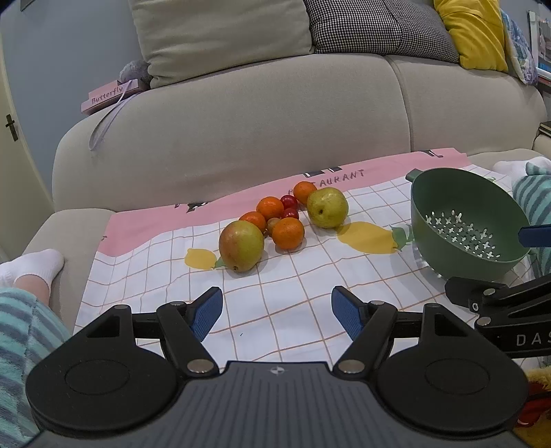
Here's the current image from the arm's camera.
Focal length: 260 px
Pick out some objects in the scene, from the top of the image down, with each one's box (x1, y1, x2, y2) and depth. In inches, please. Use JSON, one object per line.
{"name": "beige cushion", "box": [129, 0, 312, 88], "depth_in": 17.4}
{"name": "beige sofa", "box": [27, 54, 551, 328], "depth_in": 20.2}
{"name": "beige cushion", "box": [53, 54, 409, 211], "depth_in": 20.1}
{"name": "gray plush toy", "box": [119, 60, 153, 87], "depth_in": 19.5}
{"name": "pink book", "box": [81, 79, 148, 115], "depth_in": 19.7}
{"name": "green colander", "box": [406, 168, 529, 281], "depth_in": 13.6}
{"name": "green apple", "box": [307, 187, 349, 228], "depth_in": 14.2}
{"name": "red grape", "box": [280, 194, 298, 209], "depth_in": 17.2}
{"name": "red grape", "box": [282, 208, 299, 219], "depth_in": 15.7}
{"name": "beige cushion", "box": [25, 209, 113, 332], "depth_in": 17.3}

